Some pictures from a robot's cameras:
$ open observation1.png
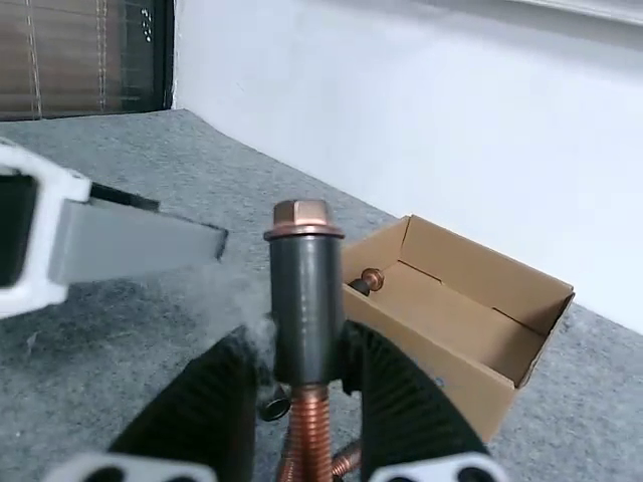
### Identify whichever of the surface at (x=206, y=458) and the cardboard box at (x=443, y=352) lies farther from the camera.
the cardboard box at (x=443, y=352)

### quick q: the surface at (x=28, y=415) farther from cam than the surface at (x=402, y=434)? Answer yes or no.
yes

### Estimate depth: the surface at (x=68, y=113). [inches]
26.0 inches

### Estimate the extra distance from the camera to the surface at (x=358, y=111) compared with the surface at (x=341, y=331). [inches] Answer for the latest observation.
16.1 inches

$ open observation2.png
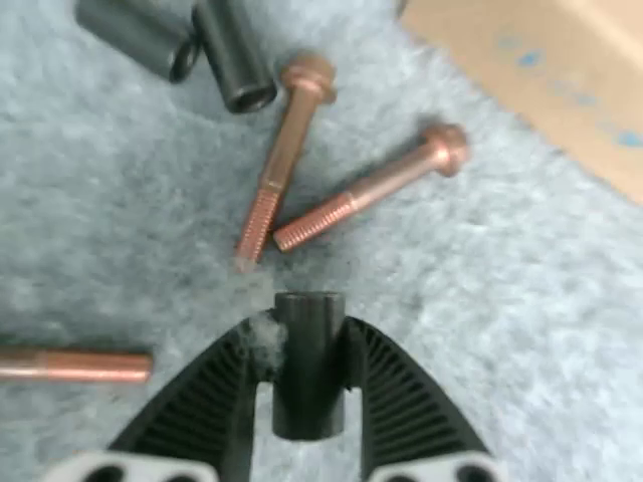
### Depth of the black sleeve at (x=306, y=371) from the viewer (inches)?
4.3 inches

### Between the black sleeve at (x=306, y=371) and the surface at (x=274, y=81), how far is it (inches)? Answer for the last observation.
4.0 inches

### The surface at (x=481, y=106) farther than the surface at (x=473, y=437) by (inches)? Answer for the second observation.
3.7 inches

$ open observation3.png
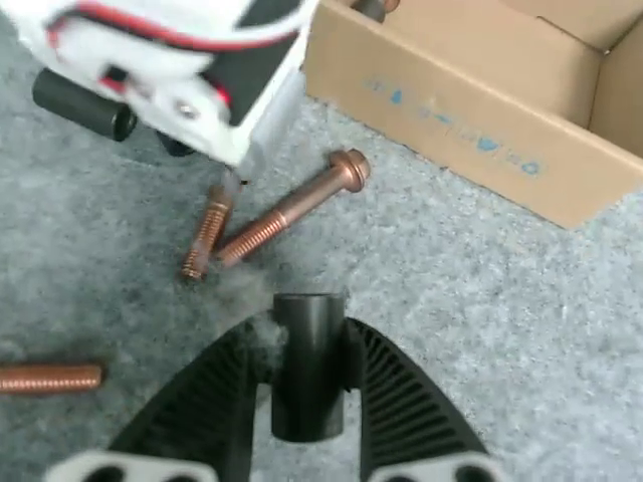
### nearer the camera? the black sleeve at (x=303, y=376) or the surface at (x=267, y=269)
the black sleeve at (x=303, y=376)

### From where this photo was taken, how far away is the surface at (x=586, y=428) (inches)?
7.2 inches

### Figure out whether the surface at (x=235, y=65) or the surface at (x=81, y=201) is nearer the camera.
the surface at (x=235, y=65)

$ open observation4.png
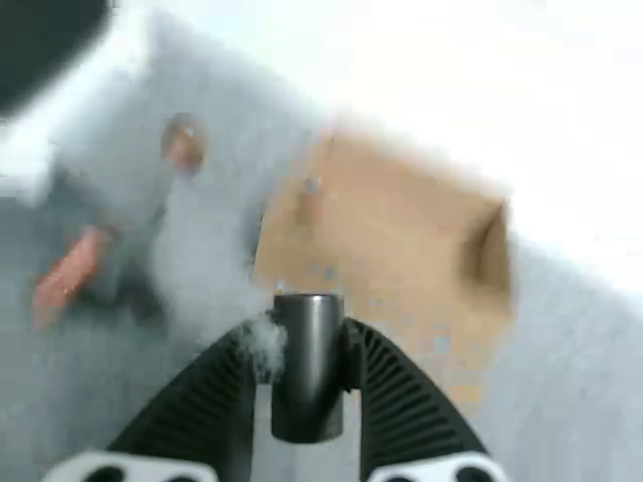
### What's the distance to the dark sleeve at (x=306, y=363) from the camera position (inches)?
4.4 inches

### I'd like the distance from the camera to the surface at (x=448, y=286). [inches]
13.8 inches

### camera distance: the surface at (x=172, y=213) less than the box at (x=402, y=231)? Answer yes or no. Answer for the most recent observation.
yes

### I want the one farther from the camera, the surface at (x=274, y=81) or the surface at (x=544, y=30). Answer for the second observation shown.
the surface at (x=274, y=81)

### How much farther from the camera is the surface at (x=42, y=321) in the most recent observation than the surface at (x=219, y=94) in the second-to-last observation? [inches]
5.3 inches

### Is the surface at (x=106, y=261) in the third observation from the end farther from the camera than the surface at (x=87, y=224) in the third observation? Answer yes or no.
no

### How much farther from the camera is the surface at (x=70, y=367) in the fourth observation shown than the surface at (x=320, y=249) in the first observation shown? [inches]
4.1 inches

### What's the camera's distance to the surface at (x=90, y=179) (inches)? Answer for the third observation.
6.9 inches

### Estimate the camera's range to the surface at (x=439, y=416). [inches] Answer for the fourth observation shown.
3.5 inches

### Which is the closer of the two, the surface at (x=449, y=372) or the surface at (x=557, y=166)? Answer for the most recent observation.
the surface at (x=449, y=372)

